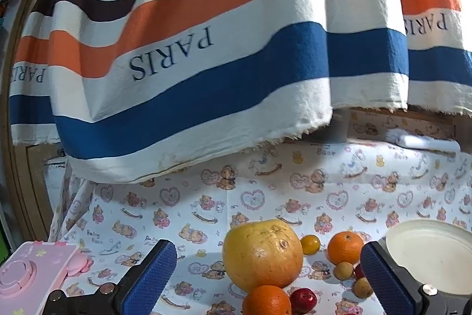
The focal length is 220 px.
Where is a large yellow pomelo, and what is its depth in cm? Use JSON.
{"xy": [261, 253], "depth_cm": 18.9}
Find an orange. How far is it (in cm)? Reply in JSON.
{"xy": [267, 307], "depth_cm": 15.1}
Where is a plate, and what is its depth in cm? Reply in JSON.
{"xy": [444, 256], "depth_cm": 23.3}
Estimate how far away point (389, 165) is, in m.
0.309
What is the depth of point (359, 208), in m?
0.332
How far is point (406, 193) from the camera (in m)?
0.325
